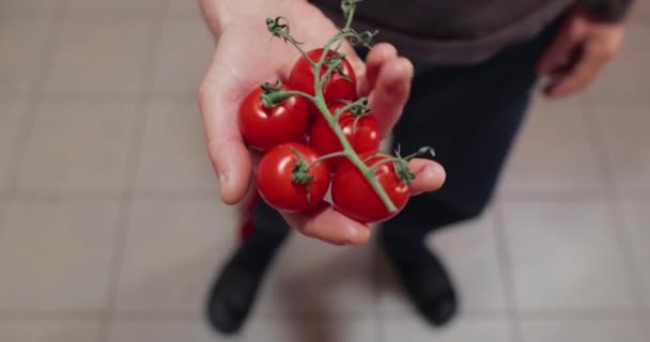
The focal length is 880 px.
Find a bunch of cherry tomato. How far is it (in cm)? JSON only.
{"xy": [313, 141], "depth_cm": 44.4}
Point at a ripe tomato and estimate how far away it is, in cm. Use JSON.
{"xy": [292, 177], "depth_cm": 41.6}
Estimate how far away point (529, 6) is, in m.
0.484
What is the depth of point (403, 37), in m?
0.481
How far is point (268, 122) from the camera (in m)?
0.435
